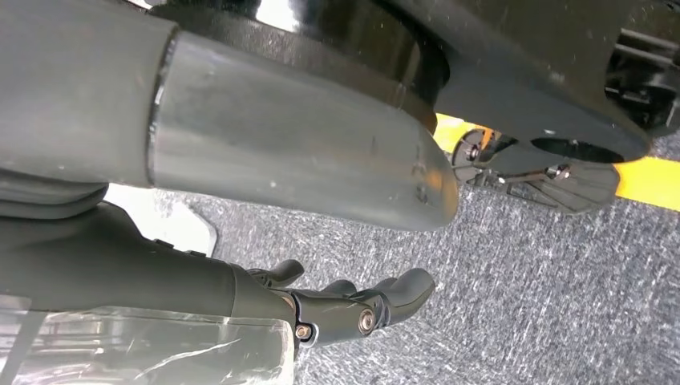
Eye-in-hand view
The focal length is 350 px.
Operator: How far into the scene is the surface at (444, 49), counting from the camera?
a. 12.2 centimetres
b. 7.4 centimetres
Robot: a. 12.2 centimetres
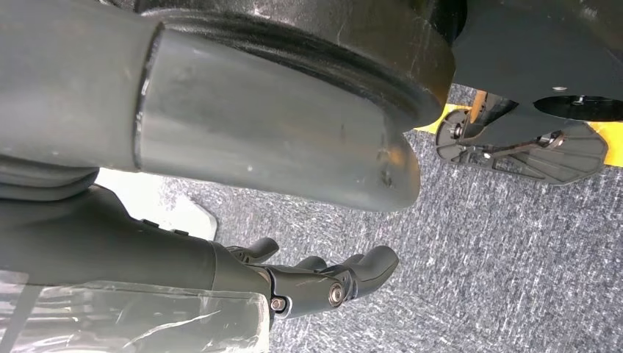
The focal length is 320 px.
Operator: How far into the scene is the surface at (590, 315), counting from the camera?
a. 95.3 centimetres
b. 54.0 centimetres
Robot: b. 54.0 centimetres
